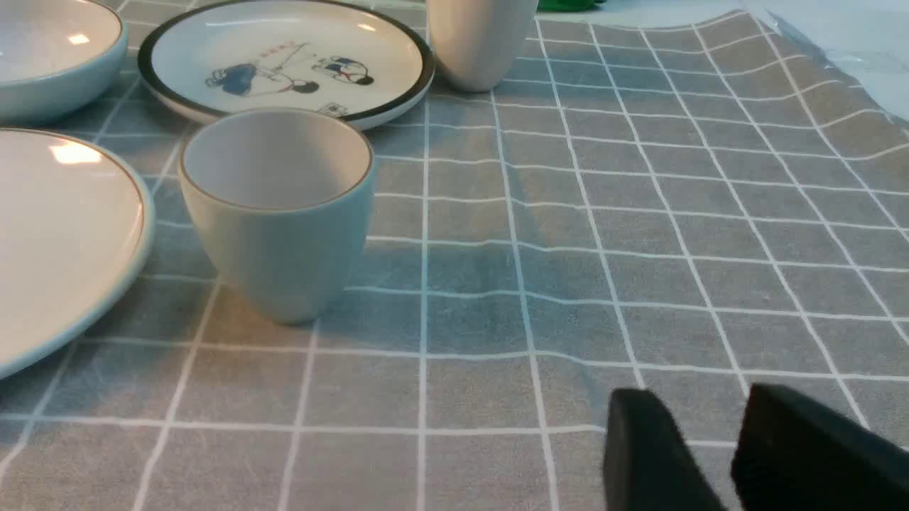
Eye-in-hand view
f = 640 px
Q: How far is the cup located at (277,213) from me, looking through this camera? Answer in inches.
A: 9.1 in
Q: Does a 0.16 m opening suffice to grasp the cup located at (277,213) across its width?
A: yes
